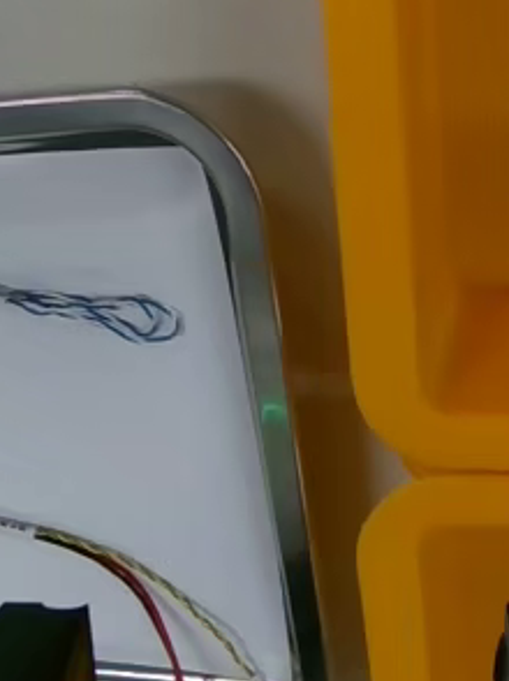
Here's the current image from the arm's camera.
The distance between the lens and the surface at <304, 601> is 0.318 m.
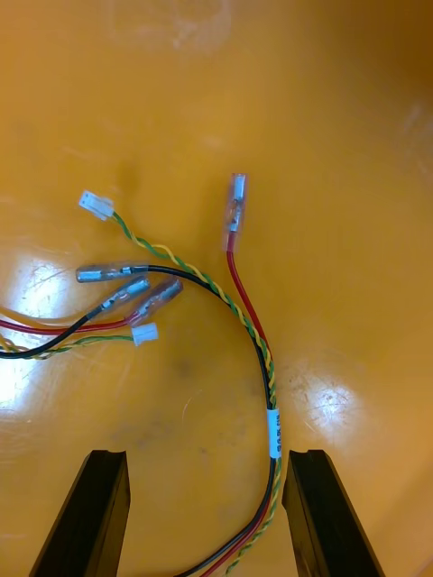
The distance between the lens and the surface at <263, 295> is 0.121 m.
